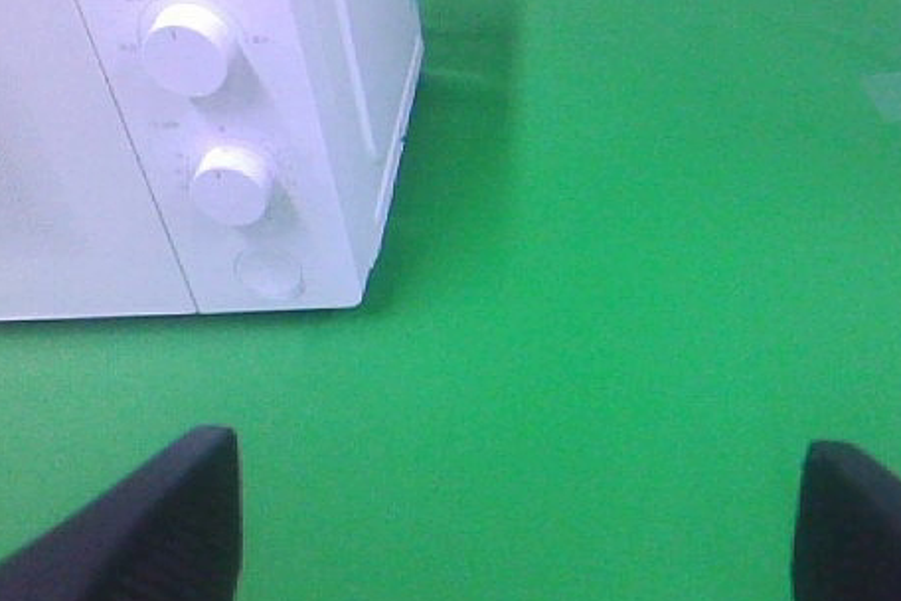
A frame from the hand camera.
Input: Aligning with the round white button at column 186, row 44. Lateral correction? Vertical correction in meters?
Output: Depth aside, aligning with the round white button at column 186, row 44 needs a move of 0.137 m to the left and 0.002 m up.
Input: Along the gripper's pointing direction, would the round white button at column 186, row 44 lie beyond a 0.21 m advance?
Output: yes
